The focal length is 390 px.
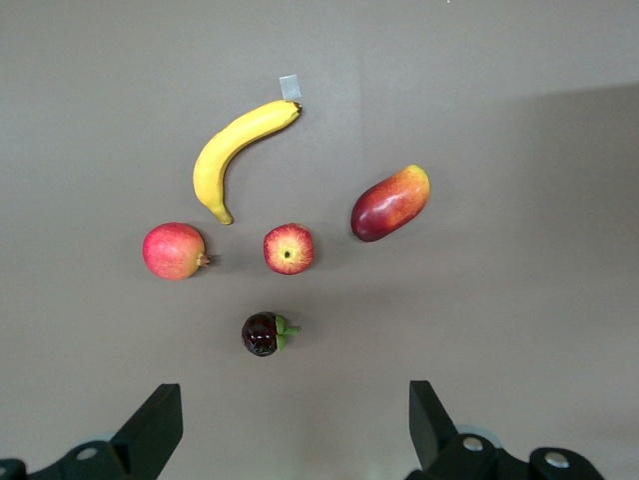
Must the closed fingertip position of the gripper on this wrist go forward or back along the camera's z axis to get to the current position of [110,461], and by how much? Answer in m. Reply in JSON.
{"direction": "back", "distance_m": 0.064}

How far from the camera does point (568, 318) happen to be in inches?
22.68

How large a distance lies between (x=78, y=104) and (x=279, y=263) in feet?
1.134

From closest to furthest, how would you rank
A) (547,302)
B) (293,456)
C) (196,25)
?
(196,25)
(547,302)
(293,456)

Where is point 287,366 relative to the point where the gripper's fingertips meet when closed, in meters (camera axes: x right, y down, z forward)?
(-0.045, 0.126, 0.432)

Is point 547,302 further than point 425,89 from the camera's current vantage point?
Yes

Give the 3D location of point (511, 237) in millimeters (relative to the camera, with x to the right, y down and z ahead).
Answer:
(270, -10, 550)

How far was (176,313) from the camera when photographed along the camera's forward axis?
57.9 centimetres

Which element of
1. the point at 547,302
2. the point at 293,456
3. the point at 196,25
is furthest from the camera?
the point at 293,456

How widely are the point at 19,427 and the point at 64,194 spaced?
0.396 meters

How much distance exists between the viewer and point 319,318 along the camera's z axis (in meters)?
0.579

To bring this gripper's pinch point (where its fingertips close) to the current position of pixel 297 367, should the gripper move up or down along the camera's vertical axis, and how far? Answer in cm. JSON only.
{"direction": "down", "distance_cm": 12.7}

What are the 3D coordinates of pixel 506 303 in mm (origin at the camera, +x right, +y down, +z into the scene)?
(273, 88, 572)

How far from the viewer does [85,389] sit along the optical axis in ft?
1.994

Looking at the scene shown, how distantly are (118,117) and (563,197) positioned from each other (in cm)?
62.3

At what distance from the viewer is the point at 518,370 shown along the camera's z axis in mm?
595

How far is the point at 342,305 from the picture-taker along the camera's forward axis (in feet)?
1.884

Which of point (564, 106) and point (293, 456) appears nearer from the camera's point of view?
point (564, 106)

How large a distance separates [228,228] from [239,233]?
0.056 feet

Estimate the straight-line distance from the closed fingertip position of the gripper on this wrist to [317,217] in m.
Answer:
0.395

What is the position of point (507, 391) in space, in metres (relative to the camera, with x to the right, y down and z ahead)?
(0.290, 0.231, 0.603)

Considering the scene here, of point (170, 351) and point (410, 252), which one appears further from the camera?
point (170, 351)

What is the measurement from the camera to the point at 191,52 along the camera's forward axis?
0.501 meters

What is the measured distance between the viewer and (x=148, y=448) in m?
0.122

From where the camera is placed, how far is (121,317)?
58.1 centimetres

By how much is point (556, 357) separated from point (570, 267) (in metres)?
0.143

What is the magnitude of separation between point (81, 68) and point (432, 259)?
0.543 meters
